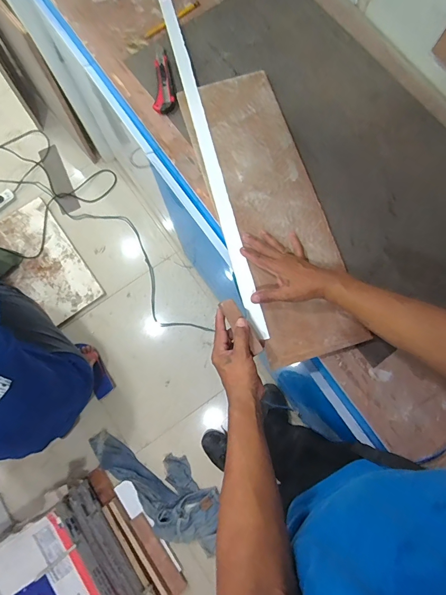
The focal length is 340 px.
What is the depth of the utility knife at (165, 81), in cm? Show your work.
Edges: (164, 49), (162, 115)
Physical span across the view ≈ 14.5 cm
Apparent span = sqrt((164 - 162)^2 + (115 - 49)^2) = 66 px
Distance = focal length * physical span / apparent span = 340 * 14.5 / 66 = 74.7 cm
